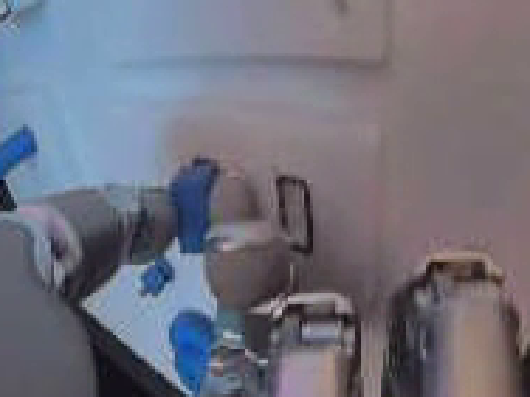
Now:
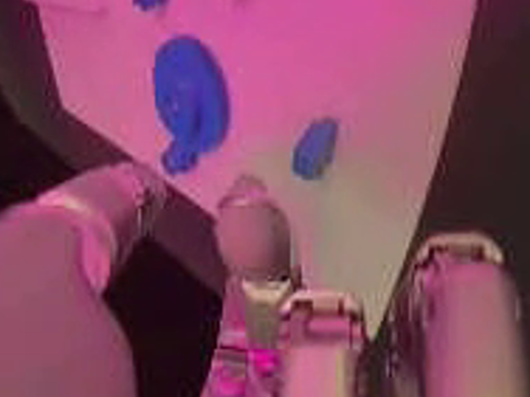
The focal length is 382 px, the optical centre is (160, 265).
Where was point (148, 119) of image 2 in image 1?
[167, 350]
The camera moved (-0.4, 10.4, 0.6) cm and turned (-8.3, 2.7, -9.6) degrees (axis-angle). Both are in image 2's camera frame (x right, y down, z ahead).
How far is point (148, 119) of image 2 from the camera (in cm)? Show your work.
Match in image 1: (167, 350)
Lens distortion: too large to triangulate
Depth ≈ 30.0 cm
